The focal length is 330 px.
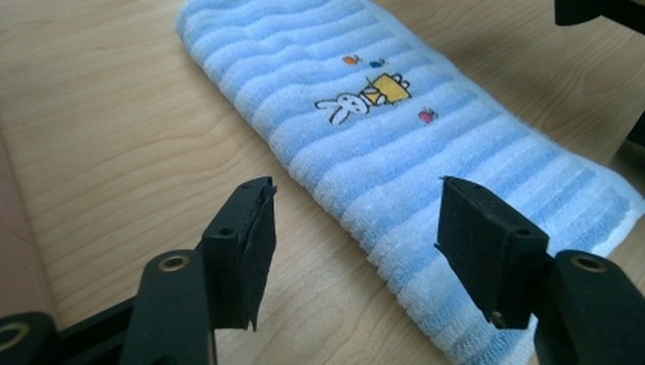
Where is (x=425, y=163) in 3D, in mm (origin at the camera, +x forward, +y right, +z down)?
(162, 50, -9)

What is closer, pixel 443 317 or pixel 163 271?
pixel 163 271

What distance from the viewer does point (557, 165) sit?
6.53 inches

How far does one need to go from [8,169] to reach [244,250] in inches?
6.19

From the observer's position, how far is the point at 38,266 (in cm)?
13.2

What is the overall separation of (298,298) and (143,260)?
0.228 ft

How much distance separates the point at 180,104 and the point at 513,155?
0.188m

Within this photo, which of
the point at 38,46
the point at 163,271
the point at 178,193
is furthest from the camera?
the point at 38,46

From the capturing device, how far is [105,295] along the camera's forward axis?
0.134 m

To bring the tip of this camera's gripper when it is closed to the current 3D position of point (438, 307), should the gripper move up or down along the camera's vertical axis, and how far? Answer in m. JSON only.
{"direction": "down", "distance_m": 0.040}

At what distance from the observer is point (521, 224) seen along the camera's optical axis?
72mm

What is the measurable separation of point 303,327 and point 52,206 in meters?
0.130

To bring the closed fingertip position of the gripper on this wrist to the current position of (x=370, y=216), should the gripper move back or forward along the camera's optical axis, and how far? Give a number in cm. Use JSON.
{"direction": "forward", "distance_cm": 2.7}

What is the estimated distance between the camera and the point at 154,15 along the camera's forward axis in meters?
0.246

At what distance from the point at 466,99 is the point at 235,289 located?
0.563ft

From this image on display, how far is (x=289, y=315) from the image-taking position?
0.133m

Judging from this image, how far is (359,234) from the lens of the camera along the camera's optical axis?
0.461 feet

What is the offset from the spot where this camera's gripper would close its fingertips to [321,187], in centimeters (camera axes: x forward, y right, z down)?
(3.7, -1.0, -0.5)

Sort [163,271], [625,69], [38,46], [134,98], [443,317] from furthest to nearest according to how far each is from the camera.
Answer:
[625,69] → [38,46] → [134,98] → [443,317] → [163,271]

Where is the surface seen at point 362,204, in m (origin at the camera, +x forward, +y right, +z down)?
(0.144, 0.017, 0.009)

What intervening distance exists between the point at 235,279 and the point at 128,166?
131mm

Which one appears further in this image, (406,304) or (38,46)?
(38,46)

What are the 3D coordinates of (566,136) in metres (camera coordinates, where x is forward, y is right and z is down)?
(0.202, 0.150, -0.029)

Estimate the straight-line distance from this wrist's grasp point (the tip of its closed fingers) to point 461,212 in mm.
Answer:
37

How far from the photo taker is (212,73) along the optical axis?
19.2 centimetres

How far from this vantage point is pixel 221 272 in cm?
7.1
